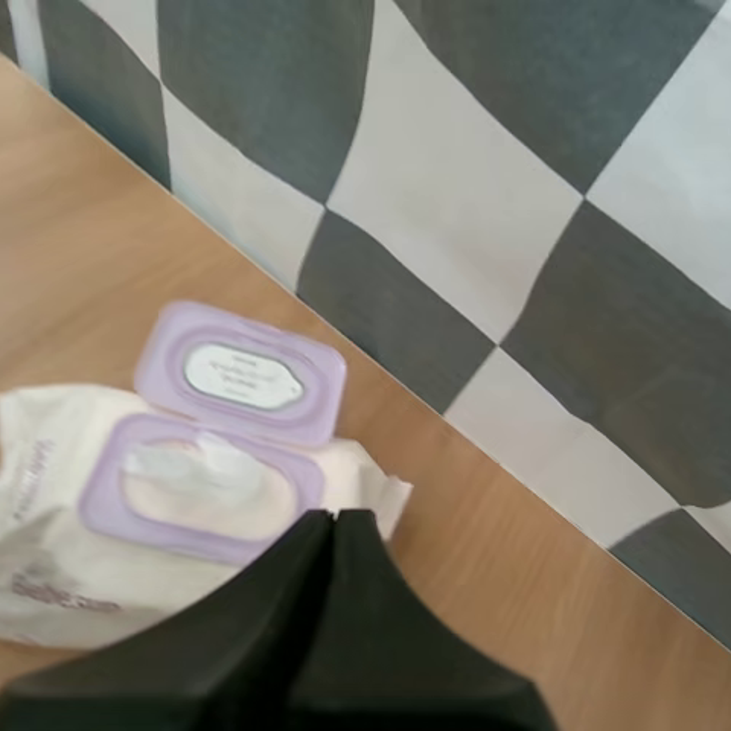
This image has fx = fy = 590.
Operator: Which is the more faraway one, the white wet wipes pack or the lid located at (224, 369)? Tell me briefly.
Robot: The farther one is the lid.
Operator: Give the true size of the lid located at (224, 369) along its longest axis. Use cm. A rough figure will do. Tell me briefly.
Robot: I make the lid located at (224, 369) about 11 centimeters.
